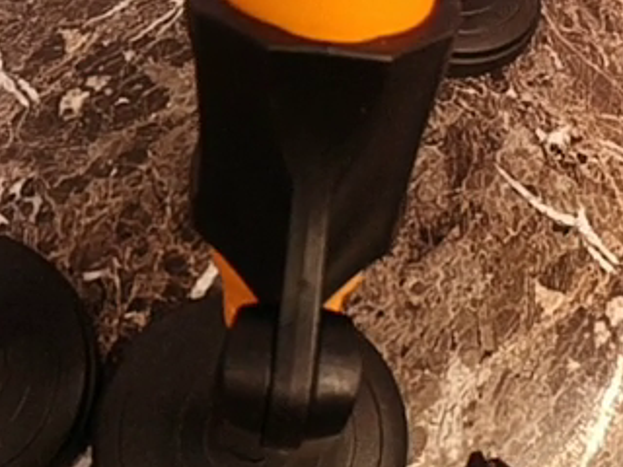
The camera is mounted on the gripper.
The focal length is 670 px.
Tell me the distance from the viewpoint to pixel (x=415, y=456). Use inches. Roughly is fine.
Its depth is about 10 inches.

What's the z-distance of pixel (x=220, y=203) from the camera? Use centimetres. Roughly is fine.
10 centimetres from the camera.

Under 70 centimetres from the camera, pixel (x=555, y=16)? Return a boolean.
True

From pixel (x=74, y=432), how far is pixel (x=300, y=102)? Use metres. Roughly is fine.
About 0.18 metres, straight-line.

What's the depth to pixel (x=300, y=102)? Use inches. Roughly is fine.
3 inches from the camera.

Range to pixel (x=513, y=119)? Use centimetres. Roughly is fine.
About 30 centimetres from the camera.

